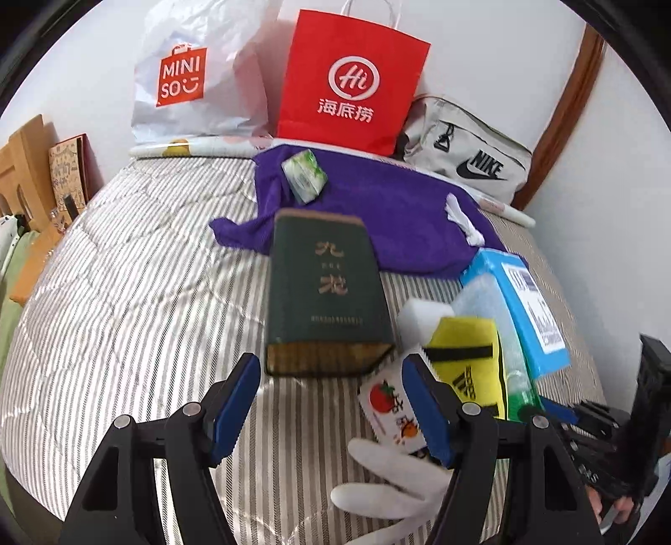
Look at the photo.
What's the range from the camera to point x=478, y=334? Round it.
~17 cm
How far away does point x=154, y=317 sit from the point where this was shot? Round it.
~18 cm
Report the depth value at point x=308, y=256. Round it.
~17 cm
Judging from the image, how far is point x=409, y=489 from point x=140, y=237? Round it.
~34 cm
Please tell me the depth of point x=409, y=489 as seen from the camera. Round it.
~12 cm
How far does the camera sit from point x=539, y=312? Round it.
~21 cm
